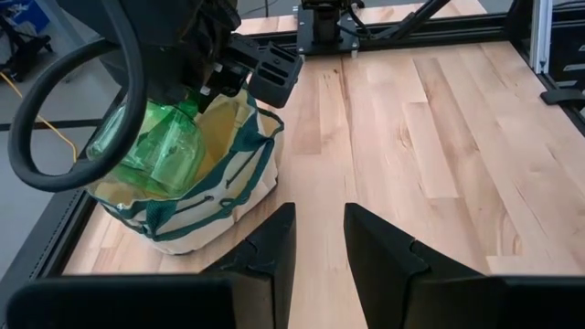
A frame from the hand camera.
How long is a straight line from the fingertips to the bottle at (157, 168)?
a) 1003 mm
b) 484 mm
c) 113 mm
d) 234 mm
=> d
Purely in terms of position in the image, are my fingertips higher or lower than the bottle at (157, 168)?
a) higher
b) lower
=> b
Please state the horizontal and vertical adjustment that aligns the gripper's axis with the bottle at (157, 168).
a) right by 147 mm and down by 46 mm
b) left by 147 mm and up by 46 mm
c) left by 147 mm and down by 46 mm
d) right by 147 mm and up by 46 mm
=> c
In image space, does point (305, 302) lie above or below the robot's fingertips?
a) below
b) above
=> a
